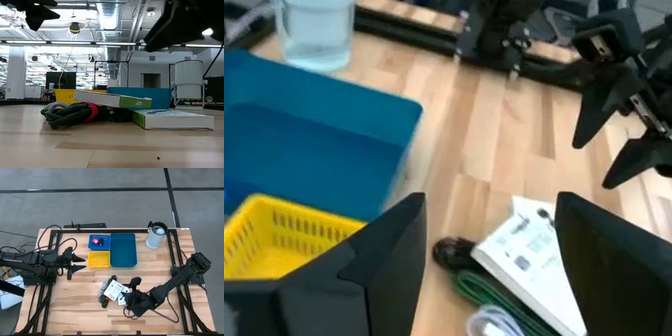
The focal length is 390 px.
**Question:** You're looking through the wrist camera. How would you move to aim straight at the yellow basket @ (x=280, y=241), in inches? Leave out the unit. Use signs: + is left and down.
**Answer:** (6.8, 5.7)

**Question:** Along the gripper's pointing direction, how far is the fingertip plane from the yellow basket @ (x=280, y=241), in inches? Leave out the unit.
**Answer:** 7.8

